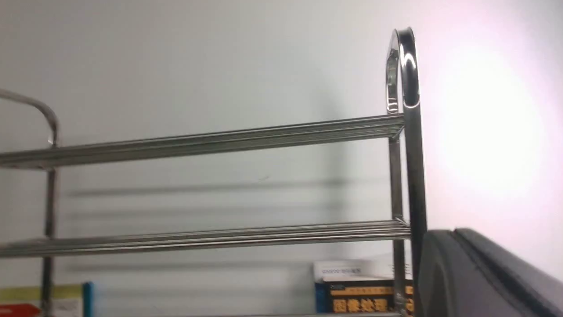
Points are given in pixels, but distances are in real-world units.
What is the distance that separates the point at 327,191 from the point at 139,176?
441mm

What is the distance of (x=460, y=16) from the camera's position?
3.225 feet

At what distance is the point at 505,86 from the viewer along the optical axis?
937mm

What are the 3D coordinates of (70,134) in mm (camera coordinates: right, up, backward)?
(-520, 59, -1011)

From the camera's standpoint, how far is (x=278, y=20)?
100.5cm

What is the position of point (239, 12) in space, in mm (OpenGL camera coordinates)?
(-105, 364, -1021)

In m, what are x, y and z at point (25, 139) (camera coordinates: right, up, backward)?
(-0.633, 0.047, -1.013)

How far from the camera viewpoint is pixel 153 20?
104.7cm

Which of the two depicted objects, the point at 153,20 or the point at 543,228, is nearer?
the point at 543,228

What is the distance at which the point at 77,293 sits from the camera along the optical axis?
872mm

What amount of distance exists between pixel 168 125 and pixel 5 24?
573 millimetres

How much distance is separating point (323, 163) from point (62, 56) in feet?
2.400

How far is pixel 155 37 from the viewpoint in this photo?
1.036 m

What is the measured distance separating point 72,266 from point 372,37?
2.842 ft

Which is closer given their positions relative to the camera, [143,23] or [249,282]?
[249,282]

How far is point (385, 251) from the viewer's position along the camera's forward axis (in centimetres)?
85.2

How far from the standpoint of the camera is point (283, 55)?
3.229 ft

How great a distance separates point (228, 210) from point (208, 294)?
18.4 cm

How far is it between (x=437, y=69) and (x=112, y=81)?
2.585ft

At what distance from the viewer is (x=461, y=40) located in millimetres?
969

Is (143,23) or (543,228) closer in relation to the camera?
(543,228)
